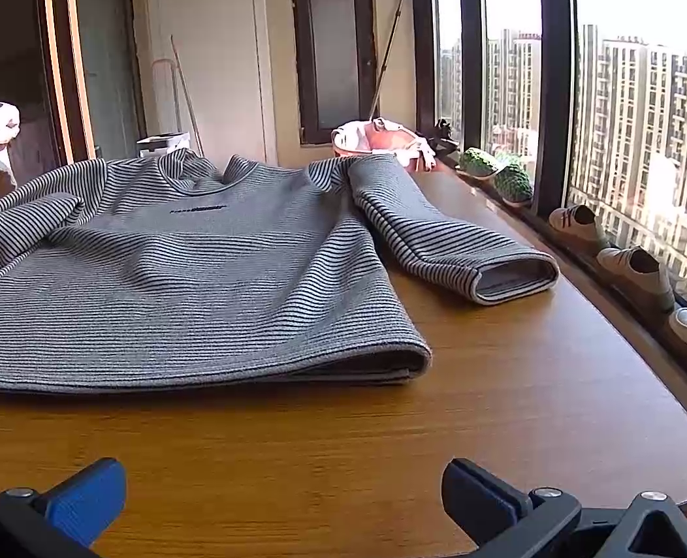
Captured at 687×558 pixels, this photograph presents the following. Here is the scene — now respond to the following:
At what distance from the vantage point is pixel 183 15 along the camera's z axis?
2216mm

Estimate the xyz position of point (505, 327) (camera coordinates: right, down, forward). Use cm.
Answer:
(9.9, 2.7, 28.5)

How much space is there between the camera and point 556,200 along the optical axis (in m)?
1.402

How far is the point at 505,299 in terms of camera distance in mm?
312

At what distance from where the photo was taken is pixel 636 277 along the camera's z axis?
3.119 ft

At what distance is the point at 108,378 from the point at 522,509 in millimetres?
203

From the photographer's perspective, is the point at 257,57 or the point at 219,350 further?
the point at 257,57

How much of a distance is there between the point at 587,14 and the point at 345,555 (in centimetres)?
150.3

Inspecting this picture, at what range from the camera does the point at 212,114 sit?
8.050 ft

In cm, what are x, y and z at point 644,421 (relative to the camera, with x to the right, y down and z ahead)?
(15.5, 6.5, 20.6)

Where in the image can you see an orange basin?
(375,143)

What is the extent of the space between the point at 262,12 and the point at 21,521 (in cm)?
270.0

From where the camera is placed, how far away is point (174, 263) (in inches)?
13.50

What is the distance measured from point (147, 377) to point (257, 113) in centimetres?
251.0

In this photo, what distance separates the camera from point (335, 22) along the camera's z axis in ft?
7.921

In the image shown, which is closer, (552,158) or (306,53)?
(552,158)

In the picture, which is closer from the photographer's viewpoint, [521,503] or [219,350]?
[521,503]

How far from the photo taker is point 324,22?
7.891ft
